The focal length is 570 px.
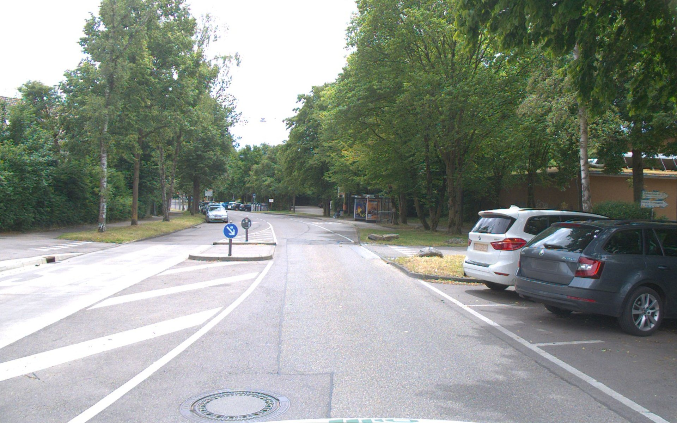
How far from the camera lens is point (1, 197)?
20485 mm

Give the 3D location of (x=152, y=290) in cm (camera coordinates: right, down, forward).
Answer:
(-344, 142, 1022)

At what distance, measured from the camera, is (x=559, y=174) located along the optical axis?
3040cm

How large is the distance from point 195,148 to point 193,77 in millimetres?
26073

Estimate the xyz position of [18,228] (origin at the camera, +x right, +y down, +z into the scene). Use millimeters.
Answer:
(-13314, 806, 23273)

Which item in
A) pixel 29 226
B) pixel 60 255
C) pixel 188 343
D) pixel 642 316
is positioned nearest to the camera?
pixel 188 343

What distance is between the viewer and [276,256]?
1774 cm

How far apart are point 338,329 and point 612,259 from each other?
363 centimetres

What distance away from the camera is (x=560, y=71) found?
16.9 meters

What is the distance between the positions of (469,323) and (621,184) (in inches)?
1145

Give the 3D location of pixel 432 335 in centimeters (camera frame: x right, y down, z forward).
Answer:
(110, 151, 709)

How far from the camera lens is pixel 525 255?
27.4 feet

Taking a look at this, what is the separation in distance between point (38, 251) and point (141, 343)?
12.5m

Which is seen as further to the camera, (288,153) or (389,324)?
(288,153)

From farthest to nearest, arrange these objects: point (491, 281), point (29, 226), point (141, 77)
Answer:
point (141, 77) → point (29, 226) → point (491, 281)

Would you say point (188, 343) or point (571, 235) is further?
point (571, 235)

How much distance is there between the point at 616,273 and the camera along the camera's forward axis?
24.2 feet

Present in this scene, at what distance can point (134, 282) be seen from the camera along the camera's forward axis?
1128cm

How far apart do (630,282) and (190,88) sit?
25.1 metres

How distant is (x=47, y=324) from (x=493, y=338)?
222 inches

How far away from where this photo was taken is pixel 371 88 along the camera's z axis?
27147 mm

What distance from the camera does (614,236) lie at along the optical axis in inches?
297
